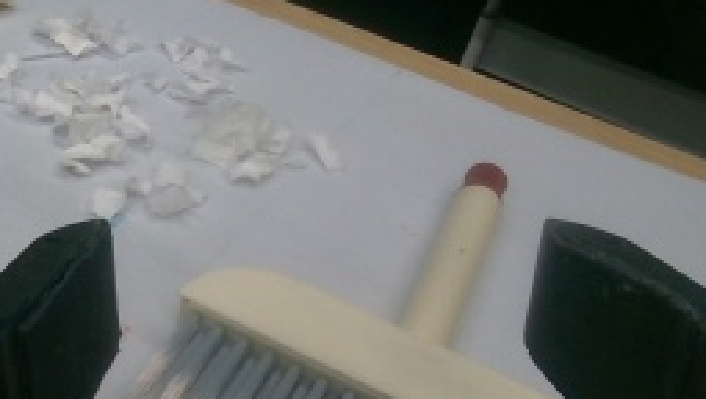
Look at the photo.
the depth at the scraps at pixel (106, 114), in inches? Maybe 12.2 inches.
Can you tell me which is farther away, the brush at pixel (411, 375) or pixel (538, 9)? Pixel (538, 9) lies farther out.
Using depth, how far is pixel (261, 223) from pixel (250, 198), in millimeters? It comes to 18 millimeters.
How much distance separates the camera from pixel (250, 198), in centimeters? Roughly 28.6 centimeters from the viewpoint.
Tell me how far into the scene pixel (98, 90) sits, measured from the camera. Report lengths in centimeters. Roughly 32.7 centimeters.
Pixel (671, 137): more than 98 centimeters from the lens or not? yes
